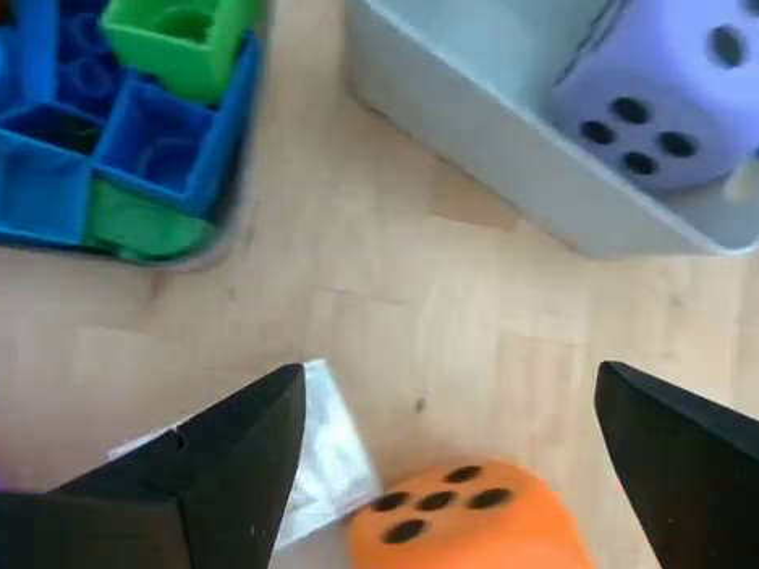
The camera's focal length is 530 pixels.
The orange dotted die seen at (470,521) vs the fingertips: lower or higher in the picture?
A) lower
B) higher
A
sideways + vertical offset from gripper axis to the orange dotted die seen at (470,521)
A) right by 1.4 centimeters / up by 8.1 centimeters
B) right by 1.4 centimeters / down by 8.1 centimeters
B
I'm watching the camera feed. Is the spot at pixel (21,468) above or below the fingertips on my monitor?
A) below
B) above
A
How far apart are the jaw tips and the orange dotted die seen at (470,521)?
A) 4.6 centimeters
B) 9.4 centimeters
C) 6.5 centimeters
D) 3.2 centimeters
B
